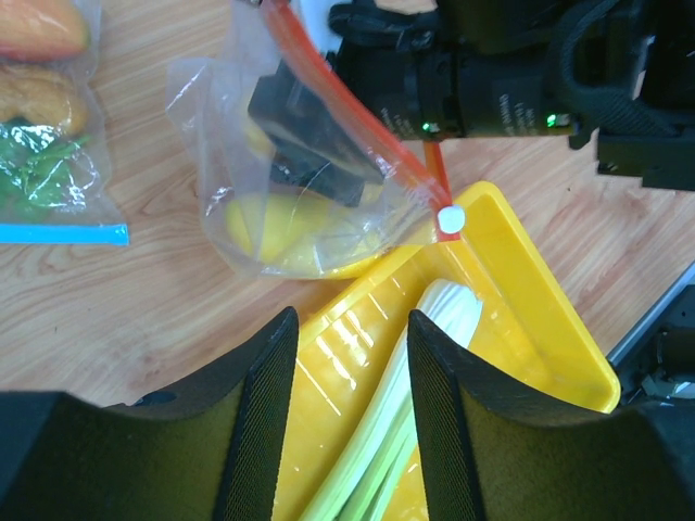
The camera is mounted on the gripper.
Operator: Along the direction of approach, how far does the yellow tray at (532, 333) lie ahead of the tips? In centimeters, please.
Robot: That'd be 14.3 cm.
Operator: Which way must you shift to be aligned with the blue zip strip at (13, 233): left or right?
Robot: I'd say left.
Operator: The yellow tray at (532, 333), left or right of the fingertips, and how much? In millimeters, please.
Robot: 180 mm right to line up with the yellow tray at (532, 333).
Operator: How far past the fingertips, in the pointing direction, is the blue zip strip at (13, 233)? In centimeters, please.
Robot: About 10.2 cm, forward only.
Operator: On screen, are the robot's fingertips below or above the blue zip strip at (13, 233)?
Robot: The robot's fingertips appear below the blue zip strip at (13, 233) in the picture.
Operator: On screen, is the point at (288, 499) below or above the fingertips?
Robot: The point at (288, 499) appears below the fingertips in the picture.
